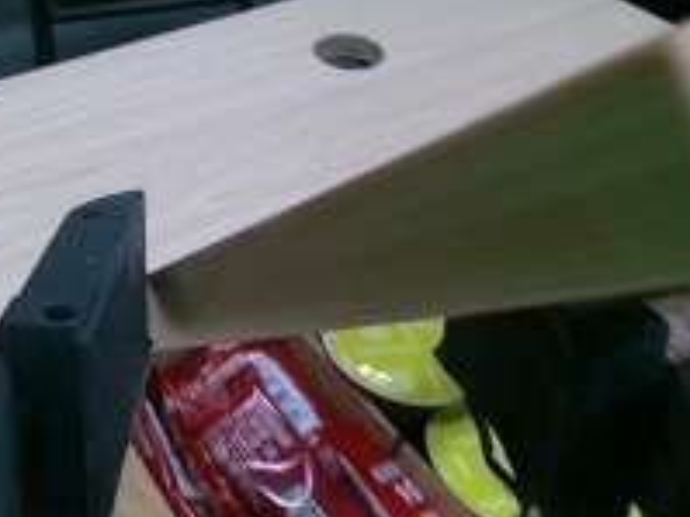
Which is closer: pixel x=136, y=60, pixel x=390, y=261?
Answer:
Pixel x=390, y=261, it seems.
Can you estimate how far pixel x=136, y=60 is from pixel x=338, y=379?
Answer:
I get 13.4 inches.
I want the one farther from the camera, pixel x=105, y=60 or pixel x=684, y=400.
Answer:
Pixel x=105, y=60.
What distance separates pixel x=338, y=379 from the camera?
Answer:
Approximately 9.4 inches.
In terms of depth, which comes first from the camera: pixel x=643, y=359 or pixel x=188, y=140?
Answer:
pixel x=643, y=359
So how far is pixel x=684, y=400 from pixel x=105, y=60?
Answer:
roughly 19.0 inches
